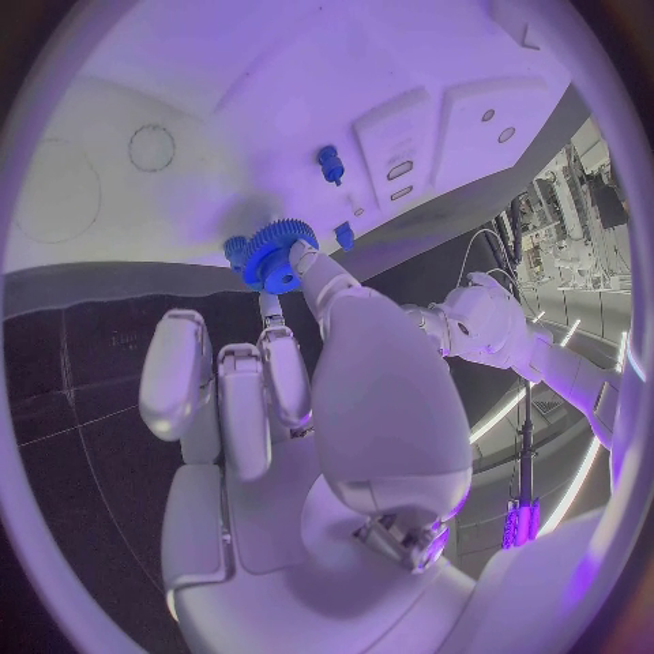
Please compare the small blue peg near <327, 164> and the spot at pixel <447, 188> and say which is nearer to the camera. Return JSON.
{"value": "small blue peg near <327, 164>"}
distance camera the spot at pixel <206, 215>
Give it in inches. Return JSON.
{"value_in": 4.3}
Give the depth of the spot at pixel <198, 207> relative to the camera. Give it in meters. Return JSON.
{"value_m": 0.098}
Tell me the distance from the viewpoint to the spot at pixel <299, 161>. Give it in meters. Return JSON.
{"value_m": 0.103}
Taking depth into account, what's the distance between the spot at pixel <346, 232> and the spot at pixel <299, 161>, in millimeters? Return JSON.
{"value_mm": 111}
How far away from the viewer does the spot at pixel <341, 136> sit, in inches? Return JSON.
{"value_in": 3.7}
